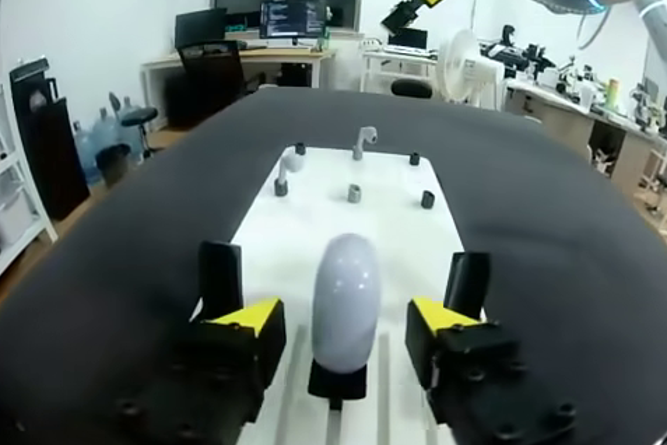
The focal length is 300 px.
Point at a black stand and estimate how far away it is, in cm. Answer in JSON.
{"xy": [334, 382], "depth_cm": 8.9}
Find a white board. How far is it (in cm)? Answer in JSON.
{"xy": [305, 205], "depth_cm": 22.7}
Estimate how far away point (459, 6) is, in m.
2.264
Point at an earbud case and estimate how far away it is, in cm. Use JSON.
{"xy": [346, 288], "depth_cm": 8.9}
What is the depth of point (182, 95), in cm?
250.7
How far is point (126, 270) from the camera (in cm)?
15.7
